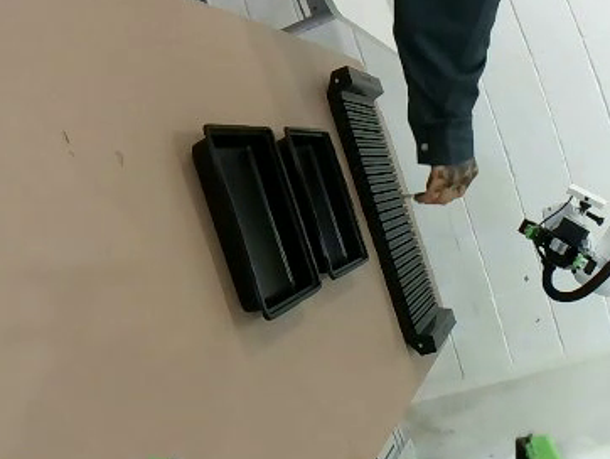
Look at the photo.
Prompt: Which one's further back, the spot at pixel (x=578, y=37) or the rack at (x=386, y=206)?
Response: The spot at pixel (x=578, y=37)

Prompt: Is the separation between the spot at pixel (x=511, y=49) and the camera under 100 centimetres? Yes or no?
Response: No

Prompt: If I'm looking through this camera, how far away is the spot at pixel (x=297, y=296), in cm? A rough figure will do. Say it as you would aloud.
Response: Sixty-two centimetres

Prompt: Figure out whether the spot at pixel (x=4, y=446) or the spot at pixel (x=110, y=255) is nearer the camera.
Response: The spot at pixel (x=4, y=446)

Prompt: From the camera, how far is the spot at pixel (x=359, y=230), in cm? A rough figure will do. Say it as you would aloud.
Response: Eighty-four centimetres

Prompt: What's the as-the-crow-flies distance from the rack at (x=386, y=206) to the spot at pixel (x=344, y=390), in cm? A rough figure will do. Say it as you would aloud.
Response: Thirty-eight centimetres

